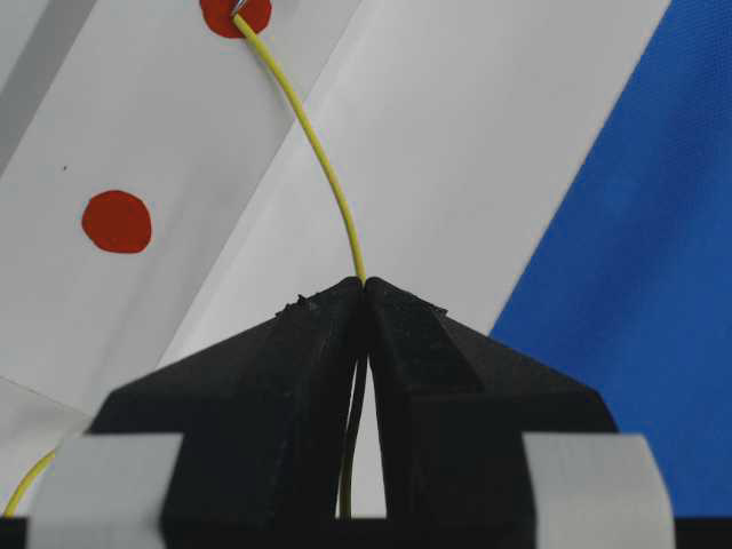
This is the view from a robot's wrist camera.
range to pixel (143, 418) (centimetres) = 7.2
estimated 3D distance, pixel (315, 68) to pixel (143, 418) (centimetres) = 12.8
nearer the camera, pixel (437, 333) or pixel (451, 445) = pixel (451, 445)
depth of pixel (315, 68) (centimetres) = 18.2
depth reading for pixel (530, 140) (centimetres) = 22.1
